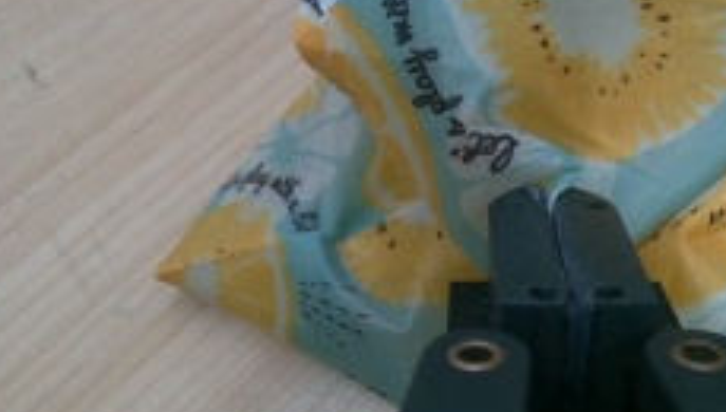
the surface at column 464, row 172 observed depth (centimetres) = 10.9
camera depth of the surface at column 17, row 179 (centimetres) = 22.2
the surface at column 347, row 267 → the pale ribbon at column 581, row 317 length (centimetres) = Pale ribbon not visible.
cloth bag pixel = column 692, row 33
